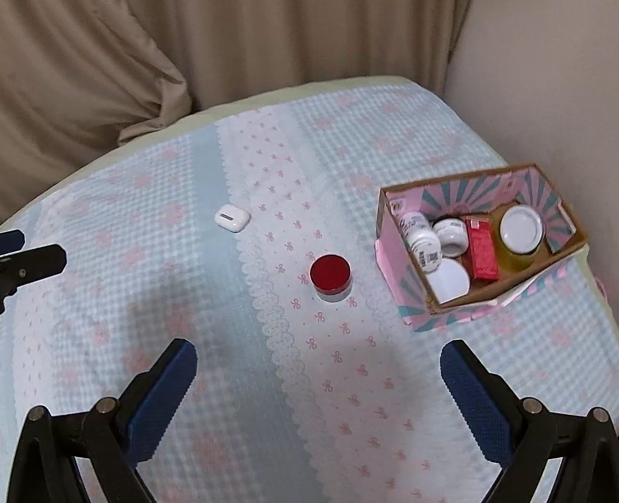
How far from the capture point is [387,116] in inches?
23.57

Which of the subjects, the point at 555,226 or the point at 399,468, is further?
the point at 555,226

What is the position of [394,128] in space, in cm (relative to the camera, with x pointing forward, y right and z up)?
(57.3, 18.4, 26.8)

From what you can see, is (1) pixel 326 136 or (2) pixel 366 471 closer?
(2) pixel 366 471

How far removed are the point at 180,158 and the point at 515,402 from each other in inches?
26.46

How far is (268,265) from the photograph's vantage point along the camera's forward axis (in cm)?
42.1

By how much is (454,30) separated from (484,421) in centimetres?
100.1

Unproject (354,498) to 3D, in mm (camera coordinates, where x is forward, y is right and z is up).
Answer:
(244, 50, -287)

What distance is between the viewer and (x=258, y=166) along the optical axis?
1.760 ft

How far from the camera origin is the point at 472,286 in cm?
35.6

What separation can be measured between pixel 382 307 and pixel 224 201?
0.32 meters

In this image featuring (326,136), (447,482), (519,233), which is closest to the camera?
(447,482)

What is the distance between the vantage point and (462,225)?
373 mm

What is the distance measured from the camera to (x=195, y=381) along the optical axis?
0.33 meters

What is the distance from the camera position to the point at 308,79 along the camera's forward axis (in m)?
0.79

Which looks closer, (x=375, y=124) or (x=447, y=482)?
(x=447, y=482)

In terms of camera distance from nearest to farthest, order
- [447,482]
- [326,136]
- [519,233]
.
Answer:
[447,482] < [519,233] < [326,136]

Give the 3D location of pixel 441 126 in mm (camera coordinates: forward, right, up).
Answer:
(574, 302, 290)

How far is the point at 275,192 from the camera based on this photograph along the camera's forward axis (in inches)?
19.54

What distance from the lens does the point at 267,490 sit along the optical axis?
255mm

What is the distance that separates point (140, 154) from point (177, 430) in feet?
2.02

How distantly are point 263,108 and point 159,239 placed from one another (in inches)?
15.90

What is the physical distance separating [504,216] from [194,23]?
78.5 centimetres
